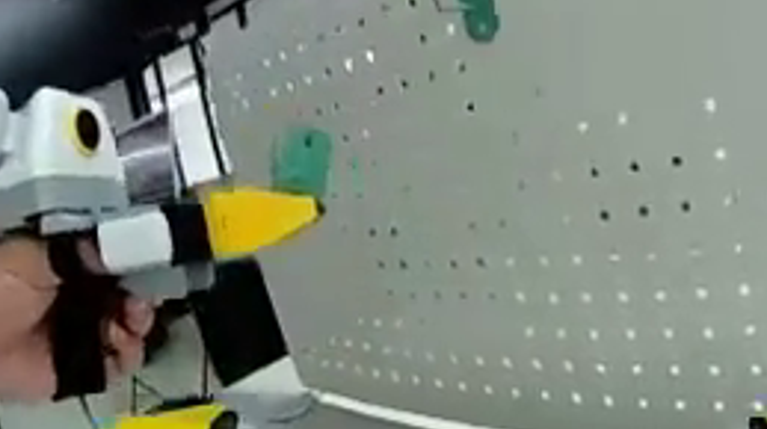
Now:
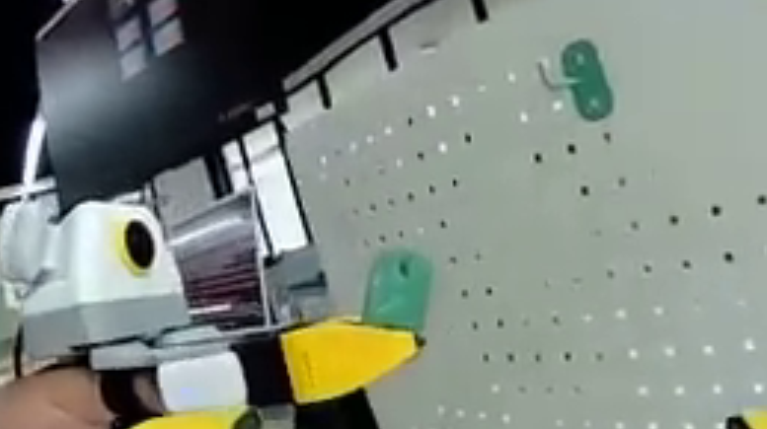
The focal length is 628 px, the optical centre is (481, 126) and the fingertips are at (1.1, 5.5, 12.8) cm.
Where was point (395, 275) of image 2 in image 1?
[299, 146]
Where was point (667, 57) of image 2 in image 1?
out of view
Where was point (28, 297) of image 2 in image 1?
out of view
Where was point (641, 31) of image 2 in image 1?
out of view
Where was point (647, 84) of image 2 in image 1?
[537, 14]
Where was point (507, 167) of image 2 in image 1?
[404, 84]
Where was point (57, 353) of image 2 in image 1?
[11, 226]
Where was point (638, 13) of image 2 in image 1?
out of view
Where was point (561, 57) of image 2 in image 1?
out of view
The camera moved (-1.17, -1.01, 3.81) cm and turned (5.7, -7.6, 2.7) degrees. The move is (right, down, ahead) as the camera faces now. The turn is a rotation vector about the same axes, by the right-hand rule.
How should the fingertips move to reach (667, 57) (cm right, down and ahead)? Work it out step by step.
In image 1: out of view, so can't triangulate
Depth by eye ≈ 30.9 cm
Right of the camera ≈ 9.5 cm
Down from the camera ≈ -3.5 cm
From the fingertips = (right, down, depth) - fingertips = (9.5, -3.5, 30.9) - (1.1, 5.5, 12.8) = (8.4, -9.0, 18.1) cm
If I closed now, would that point be between the fingertips? no
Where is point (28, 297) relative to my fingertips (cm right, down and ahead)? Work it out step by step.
In image 1: out of view, so can't triangulate
Depth by eye ≈ 21.5 cm
Right of the camera ≈ -19.9 cm
Down from the camera ≈ 7.5 cm
From the fingertips = (right, down, depth) - fingertips = (-19.9, 7.5, 21.5) - (1.1, 5.5, 12.8) = (-21.0, 2.0, 8.7) cm
If I closed now, would that point be between the fingertips? no
